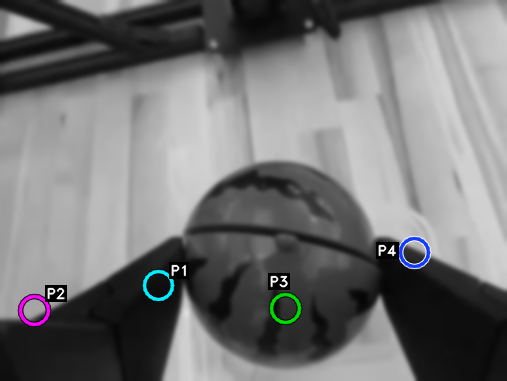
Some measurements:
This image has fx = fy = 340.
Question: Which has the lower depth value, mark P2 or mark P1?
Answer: mark P1

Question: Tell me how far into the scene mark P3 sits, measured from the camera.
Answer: 82 millimeters

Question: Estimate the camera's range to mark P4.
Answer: 93 millimeters

